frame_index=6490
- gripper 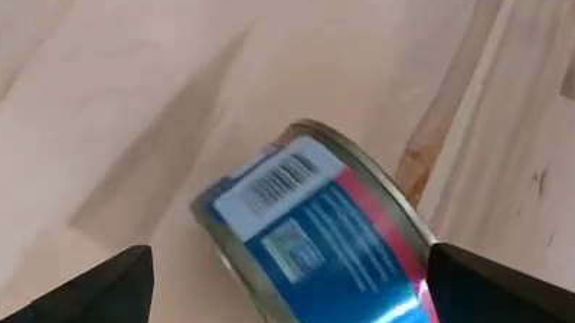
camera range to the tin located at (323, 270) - 11.0 cm
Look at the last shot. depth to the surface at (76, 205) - 17.9 cm
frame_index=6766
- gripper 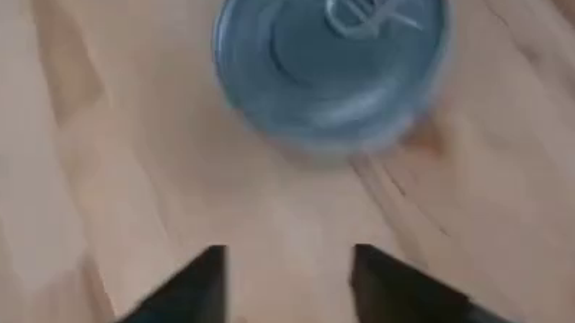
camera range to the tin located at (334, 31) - 17.7 cm
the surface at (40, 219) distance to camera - 22.6 cm
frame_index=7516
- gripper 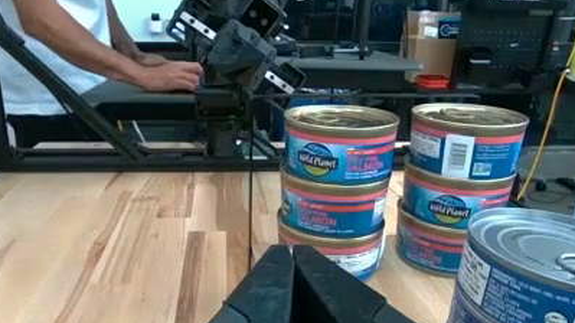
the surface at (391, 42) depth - 339.9 cm
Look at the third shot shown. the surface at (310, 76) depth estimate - 105.9 cm
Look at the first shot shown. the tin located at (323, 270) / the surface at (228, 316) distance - 8.4 cm
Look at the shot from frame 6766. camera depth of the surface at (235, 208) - 20.3 cm
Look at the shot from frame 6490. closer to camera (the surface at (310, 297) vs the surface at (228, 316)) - the surface at (310, 297)
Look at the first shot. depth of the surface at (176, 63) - 20.6 cm
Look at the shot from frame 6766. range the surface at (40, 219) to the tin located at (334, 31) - 16.8 cm
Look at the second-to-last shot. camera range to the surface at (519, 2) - 19.4 cm
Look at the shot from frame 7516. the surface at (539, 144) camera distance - 288.1 cm
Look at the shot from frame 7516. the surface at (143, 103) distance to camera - 104.4 cm
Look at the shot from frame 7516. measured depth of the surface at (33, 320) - 36.6 cm
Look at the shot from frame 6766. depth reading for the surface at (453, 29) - 19.8 cm
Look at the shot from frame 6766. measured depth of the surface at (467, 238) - 18.0 cm
